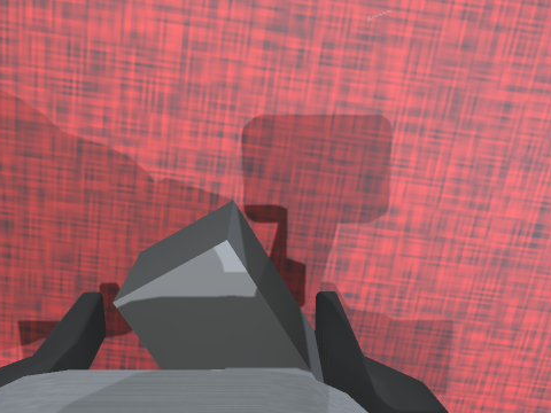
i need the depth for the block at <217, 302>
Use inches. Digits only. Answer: 4.9
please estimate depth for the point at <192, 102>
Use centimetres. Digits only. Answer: 14.1
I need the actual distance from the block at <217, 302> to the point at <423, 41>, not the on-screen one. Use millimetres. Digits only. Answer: 80
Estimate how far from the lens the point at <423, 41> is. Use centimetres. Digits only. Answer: 13.8
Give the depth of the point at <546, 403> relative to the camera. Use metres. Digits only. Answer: 0.170
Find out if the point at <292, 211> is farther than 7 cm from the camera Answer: Yes.
